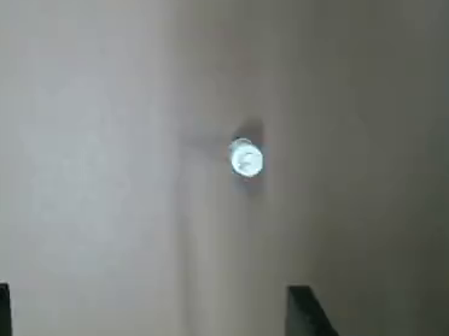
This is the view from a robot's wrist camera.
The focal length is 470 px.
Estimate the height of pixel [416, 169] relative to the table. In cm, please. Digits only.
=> 0.0
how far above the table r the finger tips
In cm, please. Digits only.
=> 39.9
